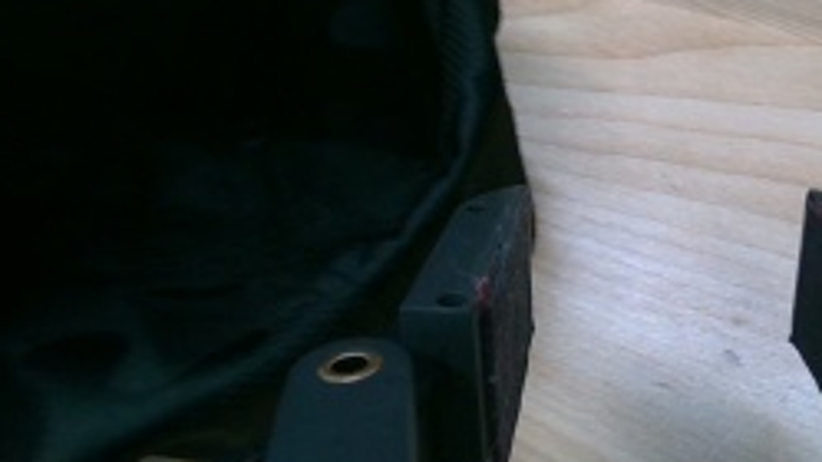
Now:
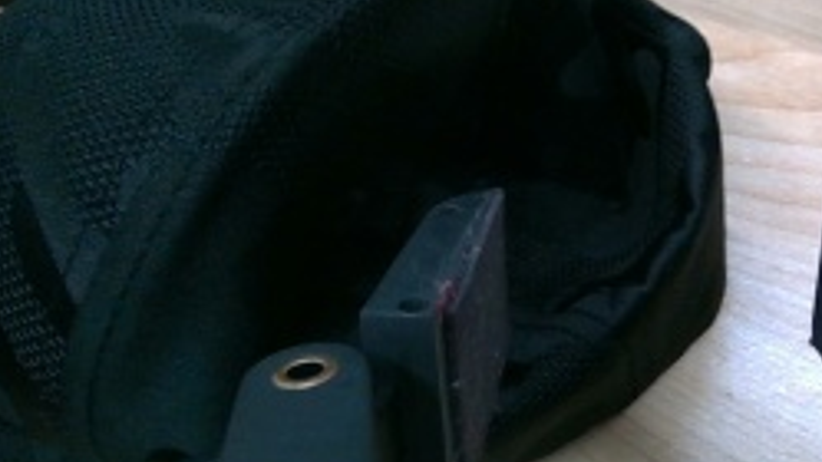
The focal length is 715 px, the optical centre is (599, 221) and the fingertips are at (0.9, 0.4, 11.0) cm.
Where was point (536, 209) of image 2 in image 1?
[326, 171]
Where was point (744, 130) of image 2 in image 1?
[564, 81]
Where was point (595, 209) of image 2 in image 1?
[397, 169]
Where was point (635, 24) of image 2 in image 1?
out of view
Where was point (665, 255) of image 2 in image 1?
[427, 206]
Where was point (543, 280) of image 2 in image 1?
[329, 245]
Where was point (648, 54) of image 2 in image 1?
out of view
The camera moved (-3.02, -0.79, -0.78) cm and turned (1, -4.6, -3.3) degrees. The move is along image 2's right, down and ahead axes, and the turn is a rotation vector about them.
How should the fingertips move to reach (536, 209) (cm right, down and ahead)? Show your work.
In image 1: (326, 171)
Lens distortion: small
Without the rotation = (326, 171) rotated by (-1, 4.6, 3.3) degrees = (393, 171)
Disparity in x = 393 - 536 = -143 px
Pixels from centre = 393 - 599 = -206 px
Depth = (focal length * move right - pixels from centre * move ahead) / disparity = (715 * (-3.02) - (-206) * (-0.78)) / (-143) = (-2159.3 - 160.68) / (-143) = -2319.98 / (-143) = 16.2 cm
Right of the camera = (x - centre x) * depth / focal length = (536 - 599) * 16.2 / 715 = -1.4 cm
Down from the camera = (y - centre y) * depth / focal length = (209 - 221) * 16.2 / 715 = -0.3 cm
Offset = (right, down, depth) - fingertips = (-1.4, -0.3, 16.2) - (0.9, 0.4, 11.0) = (-2.3, -0.7, 5.2) cm
Would the fingertips close on that exact spot? no
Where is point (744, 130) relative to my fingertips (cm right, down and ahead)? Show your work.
In image 1: (564, 81)
Lens distortion: small
Without the rotation = (564, 81) rotated by (-1, 4.6, 3.3) degrees = (629, 94)
Disparity in x = 629 - 744 = -115 px
Pixels from centre = 629 - 599 = 30 px
Depth = (focal length * move right - pixels from centre * move ahead) / disparity = (715 * (-3.02) - 30 * (-0.78)) / (-115) = (-2159.3 - (-23.4)) / (-115) = -2135.9 / (-115) = 18.6 cm
Right of the camera = (x - centre x) * depth / focal length = (744 - 599) * 18.6 / 715 = 3.8 cm
Down from the camera = (y - centre y) * depth / focal length = (130 - 221) * 18.6 / 715 = -2.4 cm
Offset = (right, down, depth) - fingertips = (3.8, -2.4, 18.6) - (0.9, 0.4, 11.0) = (2.9, -2.8, 7.6) cm
Would the fingertips close on that exact spot? no
